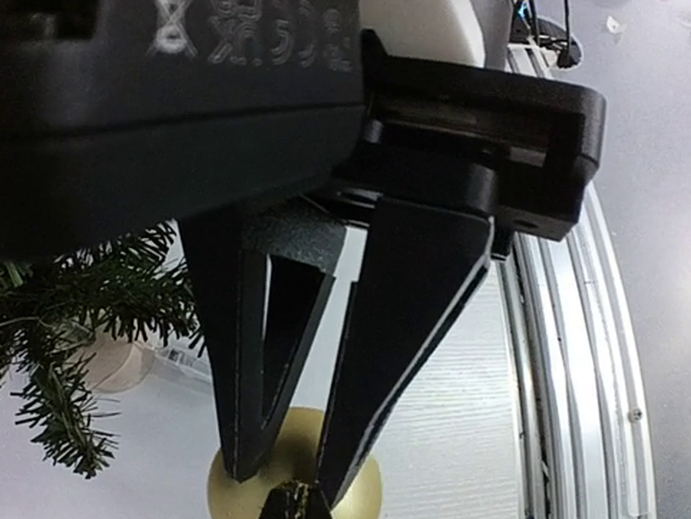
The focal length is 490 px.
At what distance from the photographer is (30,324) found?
186mm

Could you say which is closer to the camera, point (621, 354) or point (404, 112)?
point (404, 112)

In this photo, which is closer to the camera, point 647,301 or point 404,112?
point 404,112

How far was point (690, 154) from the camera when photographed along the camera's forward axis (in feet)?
1.55

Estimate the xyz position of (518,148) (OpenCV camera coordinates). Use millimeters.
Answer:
(33, -21, 87)

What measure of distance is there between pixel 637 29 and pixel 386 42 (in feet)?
2.22

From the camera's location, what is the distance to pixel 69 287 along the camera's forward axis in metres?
0.18

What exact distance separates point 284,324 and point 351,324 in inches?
1.97

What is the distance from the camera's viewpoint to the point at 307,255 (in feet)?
0.43

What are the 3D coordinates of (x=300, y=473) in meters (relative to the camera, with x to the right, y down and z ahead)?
(-0.012, 0.061, 0.129)

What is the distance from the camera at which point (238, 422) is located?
0.11 meters

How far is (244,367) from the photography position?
10.9 centimetres

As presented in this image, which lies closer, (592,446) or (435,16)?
(435,16)

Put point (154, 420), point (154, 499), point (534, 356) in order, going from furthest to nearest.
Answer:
1. point (534, 356)
2. point (154, 420)
3. point (154, 499)

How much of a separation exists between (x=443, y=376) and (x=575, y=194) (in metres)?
0.31

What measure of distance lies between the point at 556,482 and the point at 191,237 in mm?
364

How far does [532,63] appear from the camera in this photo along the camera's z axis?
505mm

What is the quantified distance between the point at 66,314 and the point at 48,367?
24 mm

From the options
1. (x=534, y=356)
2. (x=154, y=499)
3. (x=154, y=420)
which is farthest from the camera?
(x=534, y=356)

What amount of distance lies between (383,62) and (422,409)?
317 mm

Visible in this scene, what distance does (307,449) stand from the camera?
13.3cm

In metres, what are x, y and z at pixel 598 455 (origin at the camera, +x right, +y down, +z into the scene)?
(0.208, 0.156, 0.340)

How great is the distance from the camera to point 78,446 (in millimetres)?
137
